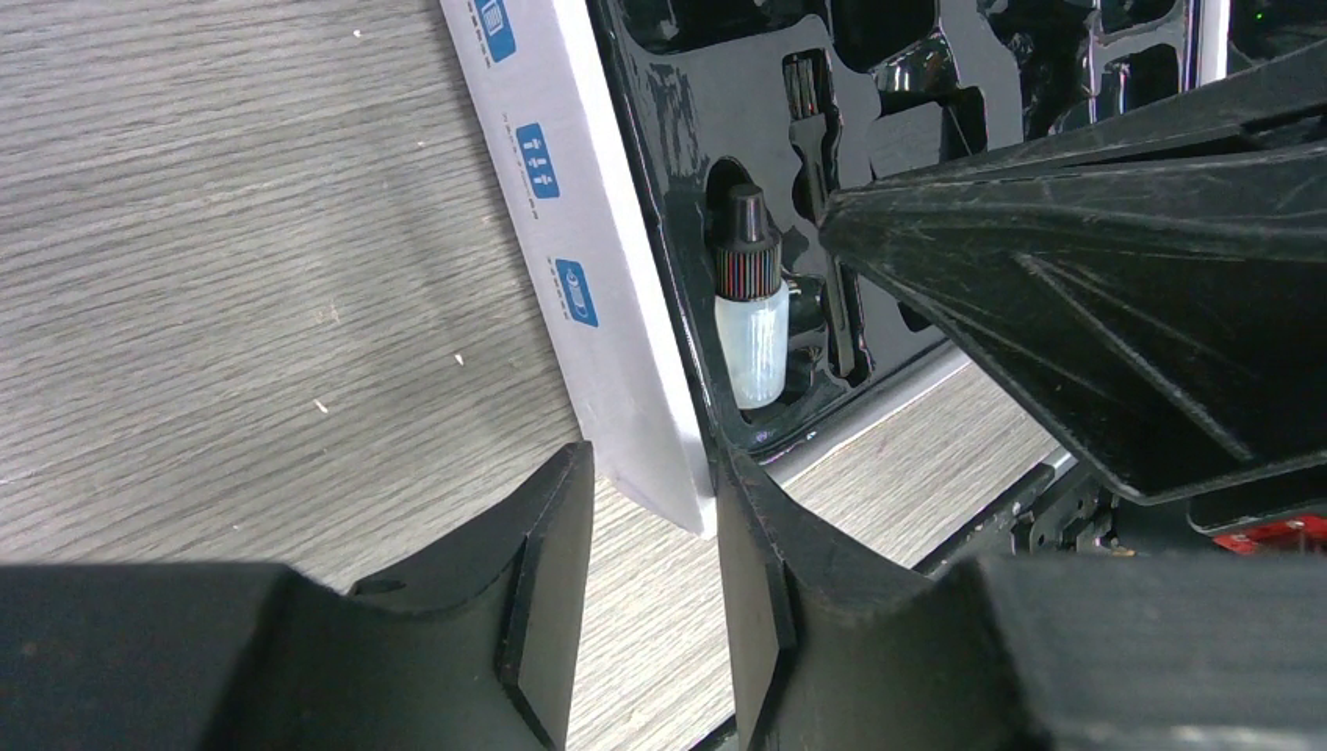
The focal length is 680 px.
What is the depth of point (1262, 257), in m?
0.08
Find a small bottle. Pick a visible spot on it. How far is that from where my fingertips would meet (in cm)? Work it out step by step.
Where the fingertips would meet: pixel (648, 460), depth ~ 14.9 cm
Small bottle: pixel (748, 246), depth ~ 14.5 cm
Ahead = object depth - fingertip depth = 14.5 - 14.9 = -0.4 cm
Right of the fingertips ~ 2.2 cm
Down from the fingertips ~ -4.6 cm
Distance = sqrt(ahead**2 + right**2 + down**2) = sqrt((-0.4)**2 + 2.2**2 + (-4.6)**2) = 5.1 cm
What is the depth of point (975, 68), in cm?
18.9
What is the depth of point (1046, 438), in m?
0.36
